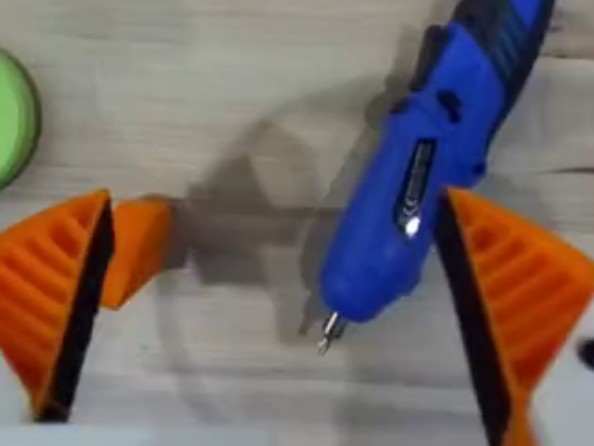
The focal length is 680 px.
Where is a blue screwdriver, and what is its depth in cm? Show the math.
Location: (480, 52)
Edges: (385, 129), (484, 174)
Size in the image = √((484 - 385)² + (174 - 129)²) = 109 px
Actual size ≈ 5.4 cm
Distance = focal length · actual size / size in the image = 680 · 5.4 / 109 = 33.7 cm
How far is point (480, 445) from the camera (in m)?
0.364
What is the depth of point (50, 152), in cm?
36.9
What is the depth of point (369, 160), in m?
0.362
